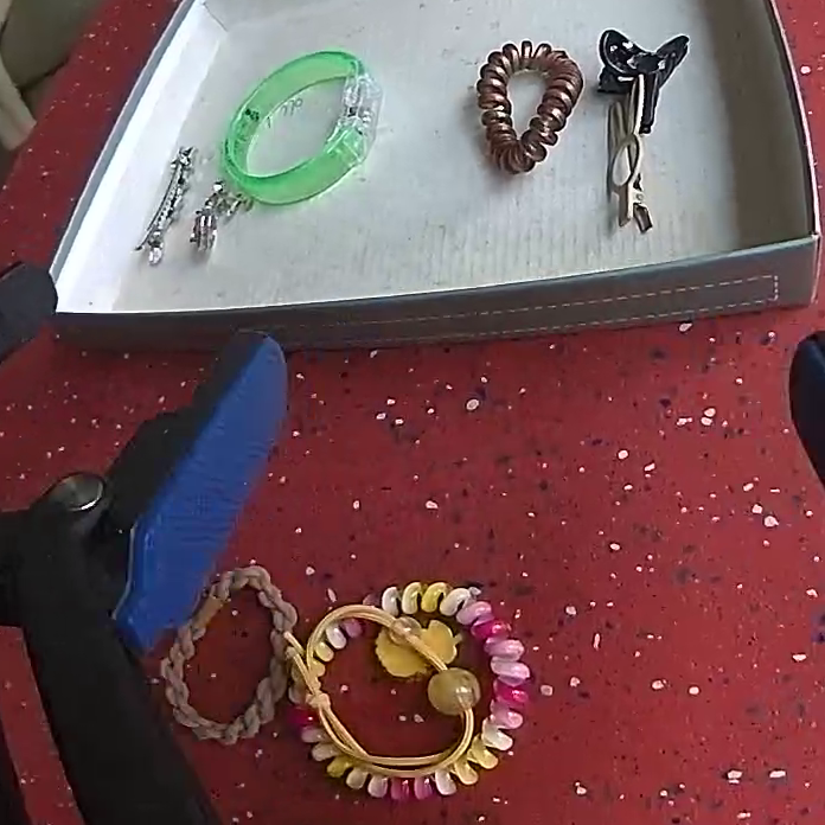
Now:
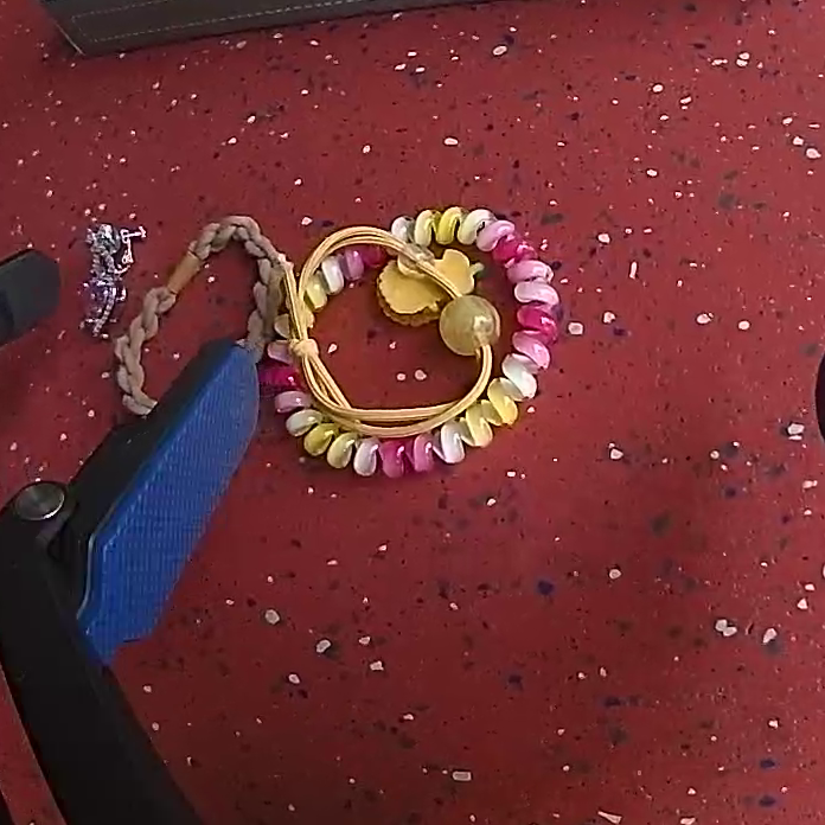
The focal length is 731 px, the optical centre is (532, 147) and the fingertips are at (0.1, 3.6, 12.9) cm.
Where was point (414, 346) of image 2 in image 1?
[409, 697]
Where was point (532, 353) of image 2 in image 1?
[507, 720]
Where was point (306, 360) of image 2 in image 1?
[320, 711]
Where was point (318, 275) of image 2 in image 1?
[322, 638]
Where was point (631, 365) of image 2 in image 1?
[593, 722]
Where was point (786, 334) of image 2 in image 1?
[731, 698]
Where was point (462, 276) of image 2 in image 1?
[446, 647]
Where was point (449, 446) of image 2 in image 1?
[443, 783]
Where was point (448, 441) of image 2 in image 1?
[441, 780]
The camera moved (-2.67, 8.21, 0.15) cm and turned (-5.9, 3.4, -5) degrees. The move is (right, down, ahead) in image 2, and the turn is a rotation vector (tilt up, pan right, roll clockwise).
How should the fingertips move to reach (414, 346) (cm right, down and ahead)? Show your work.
In image 1: (409, 697)
Lens distortion: too large to triangulate
Depth ≈ 16.6 cm
Right of the camera ≈ -2.8 cm
Down from the camera ≈ 4.7 cm
From the fingertips = (right, down, depth) − fingertips = (-2.8, 4.7, 16.6) − (0.1, 3.6, 12.9) = (-2.9, 1.1, 3.7) cm
Would closing now pinch that exact spot? no
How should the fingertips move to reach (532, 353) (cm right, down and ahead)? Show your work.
In image 1: (507, 720)
Lens distortion: too large to triangulate
Depth ≈ 15.2 cm
Right of the camera = (x − centre x) × depth / focal length = (532 − 532) × 15.2 / 731 = 0.0 cm
Down from the camera = (y − centre y) × depth / focal length = (353 − 147) × 15.2 / 731 = 4.3 cm
From the fingertips = (right, down, depth) − fingertips = (0.0, 4.3, 15.2) − (0.1, 3.6, 12.9) = (-0.1, 0.7, 2.3) cm
Would closing now pinch that exact spot? no
